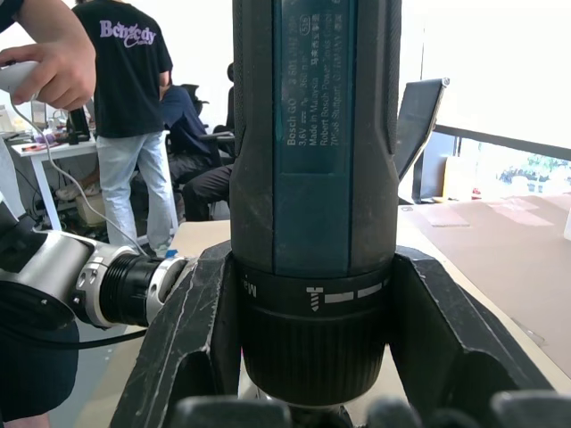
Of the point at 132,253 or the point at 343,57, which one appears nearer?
the point at 343,57

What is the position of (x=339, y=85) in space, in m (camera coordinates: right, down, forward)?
(0.010, -0.023, 0.064)

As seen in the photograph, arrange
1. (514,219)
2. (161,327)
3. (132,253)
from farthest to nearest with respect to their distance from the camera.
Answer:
(514,219) > (132,253) > (161,327)

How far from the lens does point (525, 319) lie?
347 mm

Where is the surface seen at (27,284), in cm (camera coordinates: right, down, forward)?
(-19.1, 5.4, 25.6)

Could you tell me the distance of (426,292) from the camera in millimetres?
65

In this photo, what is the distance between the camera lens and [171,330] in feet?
0.197

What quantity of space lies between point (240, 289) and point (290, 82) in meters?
0.046

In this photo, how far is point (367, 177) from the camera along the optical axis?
6.8 cm

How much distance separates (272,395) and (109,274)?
0.762 feet

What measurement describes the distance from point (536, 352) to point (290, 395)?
1.072 ft

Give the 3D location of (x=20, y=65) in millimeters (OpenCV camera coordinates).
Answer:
(-292, -163, 381)

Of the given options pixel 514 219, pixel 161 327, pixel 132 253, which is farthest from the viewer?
pixel 514 219

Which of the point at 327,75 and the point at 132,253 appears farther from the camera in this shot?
the point at 132,253

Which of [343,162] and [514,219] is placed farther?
[514,219]

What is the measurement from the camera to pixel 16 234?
0.271 meters

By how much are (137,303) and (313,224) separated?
0.777 feet

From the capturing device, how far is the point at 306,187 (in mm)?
67

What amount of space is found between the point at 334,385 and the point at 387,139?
5.5cm

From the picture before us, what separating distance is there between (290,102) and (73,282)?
28.3 cm

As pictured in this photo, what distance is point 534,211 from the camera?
1.995ft

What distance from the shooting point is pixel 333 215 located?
0.222ft

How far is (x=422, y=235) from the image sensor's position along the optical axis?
1.750ft
